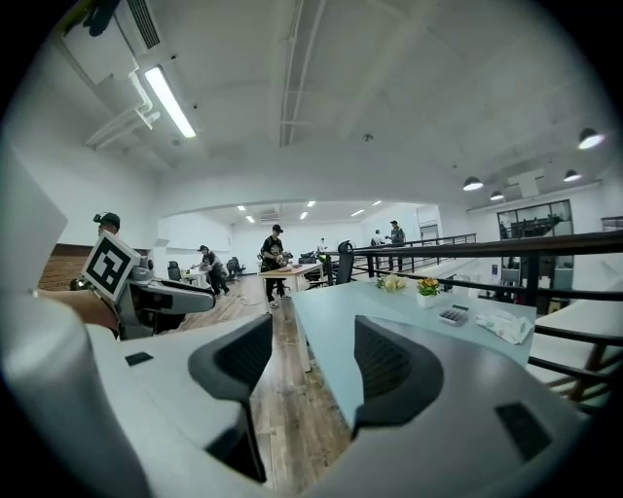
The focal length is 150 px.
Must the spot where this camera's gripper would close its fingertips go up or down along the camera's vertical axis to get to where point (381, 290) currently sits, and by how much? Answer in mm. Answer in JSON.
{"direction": "down", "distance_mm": 251}

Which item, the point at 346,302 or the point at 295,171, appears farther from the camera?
the point at 295,171

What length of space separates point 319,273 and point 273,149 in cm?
294.3

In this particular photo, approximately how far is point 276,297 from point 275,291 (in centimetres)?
14.9

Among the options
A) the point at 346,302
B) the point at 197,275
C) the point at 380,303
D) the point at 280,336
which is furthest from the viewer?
the point at 197,275

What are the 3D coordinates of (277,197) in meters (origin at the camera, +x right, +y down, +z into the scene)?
(-0.676, -0.939, 2.767)

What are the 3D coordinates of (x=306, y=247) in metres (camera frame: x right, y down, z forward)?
(-0.234, 0.073, 5.535)

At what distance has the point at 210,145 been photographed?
7.505 ft

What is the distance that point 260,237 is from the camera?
18.468 ft

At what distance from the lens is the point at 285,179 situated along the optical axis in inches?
109.69

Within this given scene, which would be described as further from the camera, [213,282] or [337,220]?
[337,220]

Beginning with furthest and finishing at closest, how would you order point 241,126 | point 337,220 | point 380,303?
point 337,220 → point 241,126 → point 380,303

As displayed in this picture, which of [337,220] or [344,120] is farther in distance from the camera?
[337,220]

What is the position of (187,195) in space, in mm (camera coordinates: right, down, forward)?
(-2556, -1018, 2387)

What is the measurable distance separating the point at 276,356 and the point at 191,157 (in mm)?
3958

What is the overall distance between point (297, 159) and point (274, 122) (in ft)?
2.85

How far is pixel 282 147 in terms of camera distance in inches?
108.38

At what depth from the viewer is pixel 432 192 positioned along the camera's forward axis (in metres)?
3.41

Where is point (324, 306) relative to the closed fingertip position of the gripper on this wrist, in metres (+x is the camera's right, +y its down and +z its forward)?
(0.076, 0.293, 0.683)

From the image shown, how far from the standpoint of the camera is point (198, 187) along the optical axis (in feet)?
7.99

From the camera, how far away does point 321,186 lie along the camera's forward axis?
293.4 centimetres

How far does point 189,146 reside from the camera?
2.05 metres

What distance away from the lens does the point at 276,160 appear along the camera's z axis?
8.988ft

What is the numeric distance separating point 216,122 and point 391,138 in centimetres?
364.1

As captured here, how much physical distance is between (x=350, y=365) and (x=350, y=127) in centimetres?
354.1

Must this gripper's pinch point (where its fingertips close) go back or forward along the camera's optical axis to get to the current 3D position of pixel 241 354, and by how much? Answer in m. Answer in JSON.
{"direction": "back", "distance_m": 0.047}

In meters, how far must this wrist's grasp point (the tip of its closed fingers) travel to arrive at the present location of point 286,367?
1.55
